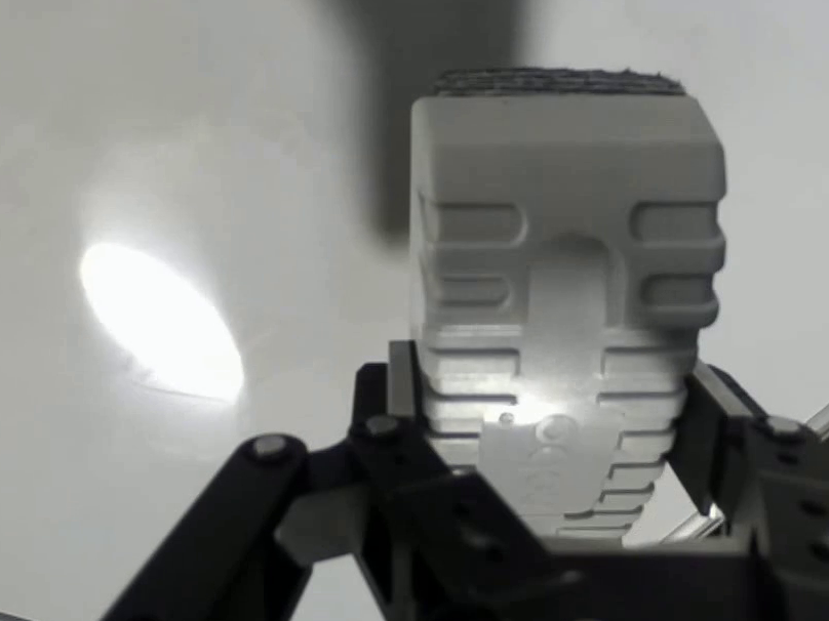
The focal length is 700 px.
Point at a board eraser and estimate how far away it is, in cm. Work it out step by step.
Position in the image: (570, 176)
Endpoints: (417, 304), (717, 304)
Apparent size = 717 − 417 = 300 px
Actual size ≈ 5.9 cm
Distance = focal length × actual size ÷ apparent size = 700 × 5.9 ÷ 300 = 13.8 cm
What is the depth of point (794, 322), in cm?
36.4
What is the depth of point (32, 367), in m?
0.258
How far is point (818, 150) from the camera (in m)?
0.306
